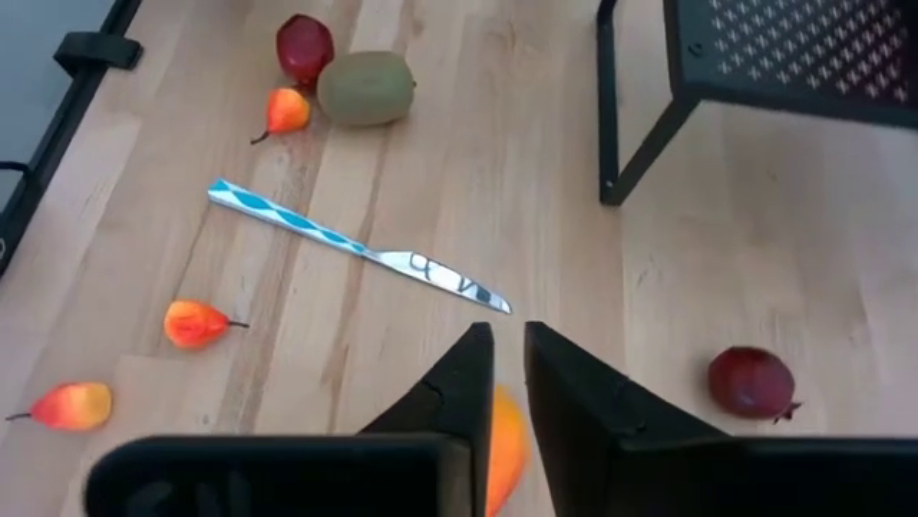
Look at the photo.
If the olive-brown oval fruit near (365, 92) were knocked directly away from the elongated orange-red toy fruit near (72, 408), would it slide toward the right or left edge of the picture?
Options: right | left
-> right
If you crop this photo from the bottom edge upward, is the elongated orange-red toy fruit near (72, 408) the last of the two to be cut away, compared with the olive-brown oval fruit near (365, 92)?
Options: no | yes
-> no
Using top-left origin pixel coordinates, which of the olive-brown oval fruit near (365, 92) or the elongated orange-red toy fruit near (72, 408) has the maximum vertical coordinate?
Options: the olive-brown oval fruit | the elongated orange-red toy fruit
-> the elongated orange-red toy fruit
